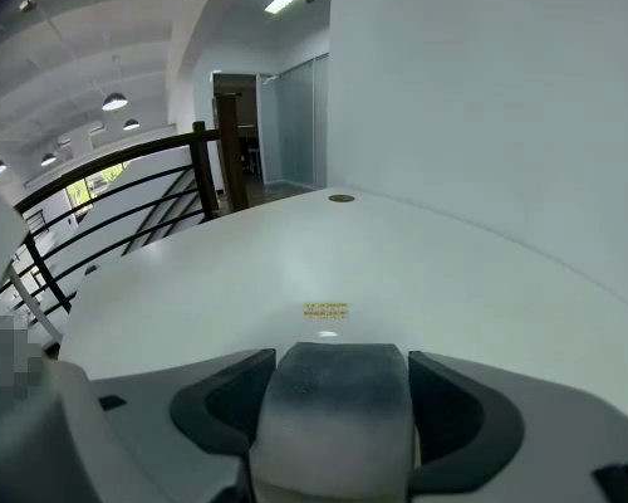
Q: The spot at column 494, row 218 nearer to the lens than the single round grommet seen at column 339, row 198? Answer yes or no.
A: Yes.
Q: Of the two, the spot at column 475, row 107 and the spot at column 185, row 205, which one is farther back?
A: The spot at column 185, row 205.
Q: how far between the spot at column 275, row 126 and the single round grommet seen at column 339, row 198
A: Approximately 499.5 cm.
Q: In this image, which is closer: the spot at column 324, row 264 or the spot at column 275, row 126?
A: The spot at column 324, row 264.
Q: Work out how far the spot at column 215, row 229 is from the camera's viewpoint.
A: Approximately 34.9 cm.
Q: Can you tell if the spot at column 381, row 335 is more than 30 cm away from the camera? Answer yes or no.
A: No.
